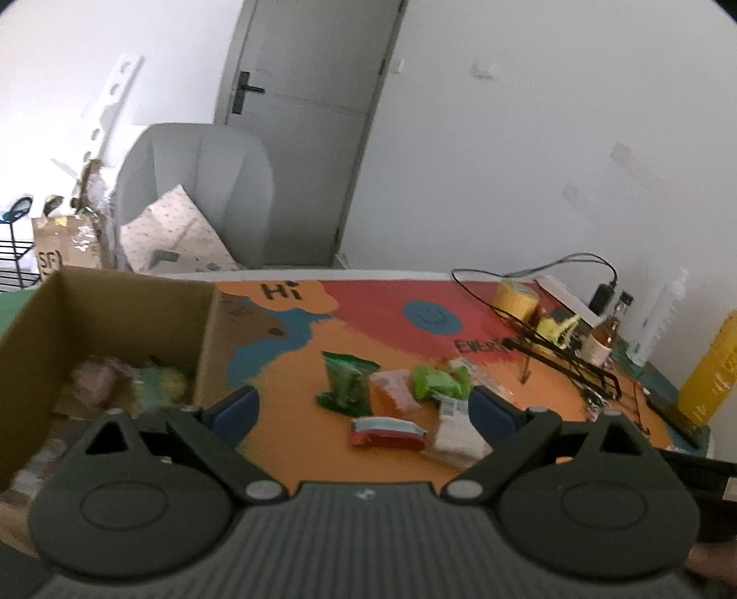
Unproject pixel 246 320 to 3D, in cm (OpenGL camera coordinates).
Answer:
(-14.0, -1.4, -38.9)

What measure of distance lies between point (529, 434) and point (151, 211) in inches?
38.67

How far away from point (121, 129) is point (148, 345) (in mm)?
1674

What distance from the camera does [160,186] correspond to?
80.9 centimetres

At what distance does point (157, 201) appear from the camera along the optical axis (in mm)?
788

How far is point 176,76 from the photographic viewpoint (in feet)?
3.970

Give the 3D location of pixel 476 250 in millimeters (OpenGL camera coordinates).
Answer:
(403, 210, -1189)

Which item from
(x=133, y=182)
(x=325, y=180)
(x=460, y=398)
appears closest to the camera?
(x=460, y=398)

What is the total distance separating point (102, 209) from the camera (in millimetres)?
1218

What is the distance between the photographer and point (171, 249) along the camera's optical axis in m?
0.815

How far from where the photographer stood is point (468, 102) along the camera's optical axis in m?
1.144

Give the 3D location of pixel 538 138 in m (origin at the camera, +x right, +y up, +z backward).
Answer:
(0.552, 0.540, -0.893)

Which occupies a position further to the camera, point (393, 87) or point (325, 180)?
point (325, 180)

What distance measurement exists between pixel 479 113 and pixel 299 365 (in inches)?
47.66

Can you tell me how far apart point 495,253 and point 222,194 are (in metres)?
0.898

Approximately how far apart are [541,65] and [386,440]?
1.210 meters

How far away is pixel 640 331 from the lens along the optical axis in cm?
57.3

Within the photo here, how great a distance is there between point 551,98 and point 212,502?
120.8 centimetres

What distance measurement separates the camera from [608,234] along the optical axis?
732 millimetres

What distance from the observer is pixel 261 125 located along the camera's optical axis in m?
1.568

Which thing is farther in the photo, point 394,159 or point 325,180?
point 325,180

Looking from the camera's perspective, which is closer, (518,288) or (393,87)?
(518,288)

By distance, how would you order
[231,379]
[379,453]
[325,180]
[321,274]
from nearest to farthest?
[379,453] < [231,379] < [321,274] < [325,180]
